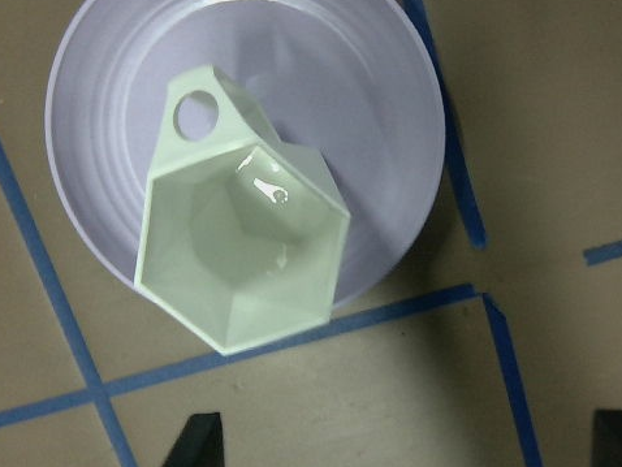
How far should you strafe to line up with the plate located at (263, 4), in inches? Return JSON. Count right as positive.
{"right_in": -2.5}
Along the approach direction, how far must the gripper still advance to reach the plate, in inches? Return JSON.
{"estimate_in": 6.4}
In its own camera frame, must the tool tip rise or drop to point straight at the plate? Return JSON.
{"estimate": "up"}
